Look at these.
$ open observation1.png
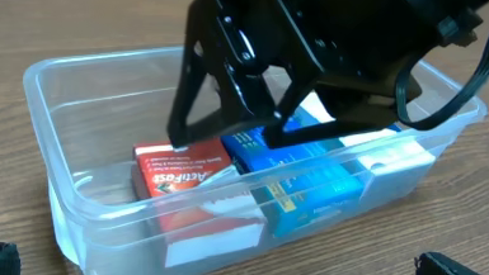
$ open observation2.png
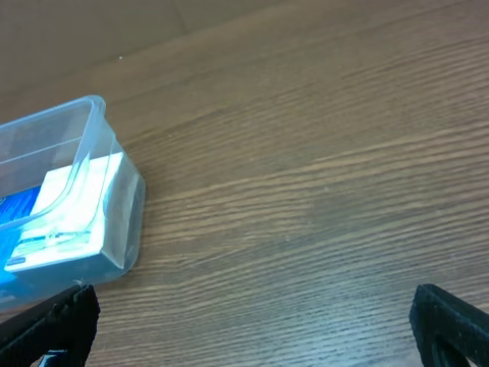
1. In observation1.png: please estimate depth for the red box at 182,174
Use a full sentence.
Measured from the camera, the red box at 182,174 is 28.7cm away.
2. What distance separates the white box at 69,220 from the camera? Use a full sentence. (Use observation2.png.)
Judging by eye, the white box at 69,220 is 26.7cm from the camera.
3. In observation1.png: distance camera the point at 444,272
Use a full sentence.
In camera coordinates, the point at 444,272 has a depth of 8.8cm.
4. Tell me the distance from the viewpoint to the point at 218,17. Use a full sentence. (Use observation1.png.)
Judging by eye, the point at 218,17 is 17.1cm from the camera.
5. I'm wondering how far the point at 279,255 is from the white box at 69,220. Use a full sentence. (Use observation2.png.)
A string stretched from the white box at 69,220 to the point at 279,255 would measure 17.0cm.
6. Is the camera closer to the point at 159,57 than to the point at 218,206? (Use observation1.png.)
no
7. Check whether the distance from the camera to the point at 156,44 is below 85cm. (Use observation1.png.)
yes
